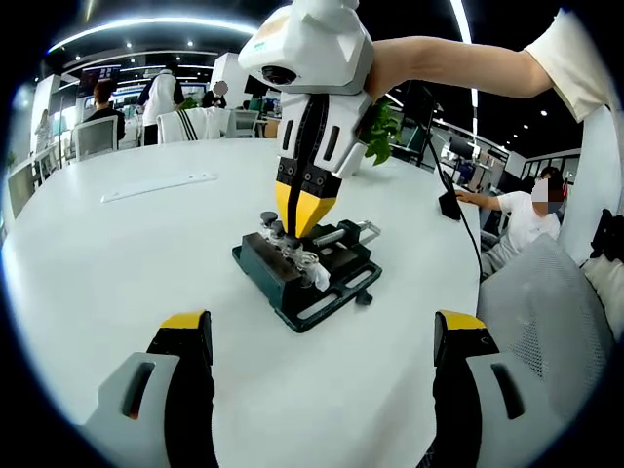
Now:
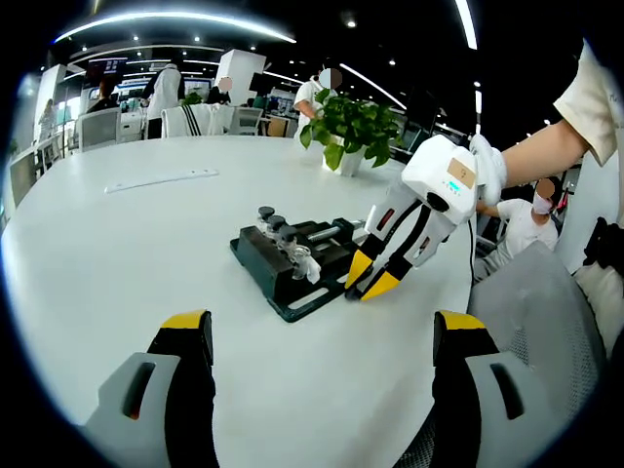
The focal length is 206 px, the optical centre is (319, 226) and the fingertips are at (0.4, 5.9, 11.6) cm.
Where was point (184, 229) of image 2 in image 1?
[183, 237]
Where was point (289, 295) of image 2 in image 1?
[297, 305]
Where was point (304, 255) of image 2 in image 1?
[312, 263]
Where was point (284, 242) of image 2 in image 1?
[289, 249]
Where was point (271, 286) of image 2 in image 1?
[278, 295]
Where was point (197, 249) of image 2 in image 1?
[198, 257]
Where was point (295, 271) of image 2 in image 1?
[303, 279]
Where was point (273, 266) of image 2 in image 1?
[280, 276]
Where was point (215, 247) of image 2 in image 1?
[217, 254]
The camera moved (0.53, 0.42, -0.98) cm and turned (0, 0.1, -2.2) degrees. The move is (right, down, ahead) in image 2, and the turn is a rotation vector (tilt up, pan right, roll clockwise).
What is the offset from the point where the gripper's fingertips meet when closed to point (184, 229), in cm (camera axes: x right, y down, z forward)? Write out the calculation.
Same point in image 1: (183, 237)
Lens distortion: too large to triangulate
Estimated depth ~ 24.8 cm
Right of the camera ~ -19.1 cm
Down from the camera ~ 0.4 cm
Offset = (right, down, depth) - fingertips = (-19.1, 0.4, 24.8) - (0.4, 5.9, 11.6) = (-19.5, -5.5, 13.2) cm
Would the fingertips close on that exact spot? no
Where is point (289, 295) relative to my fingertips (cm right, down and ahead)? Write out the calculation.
Same point in image 1: (297, 305)
Lens distortion: small
Without the rotation = (297, 305) rotated by (0, -0.1, 2.2) degrees = (294, 304)
Shift in y = 304 - 295 = 9 px, too small to triangulate
Estimated depth ~ 20.0 cm
Right of the camera ~ -3.1 cm
Down from the camera ~ 7.1 cm
Offset = (right, down, depth) - fingertips = (-3.1, 7.1, 20.0) - (0.4, 5.9, 11.6) = (-3.5, 1.2, 8.4) cm
Would the fingertips close on that exact spot? no
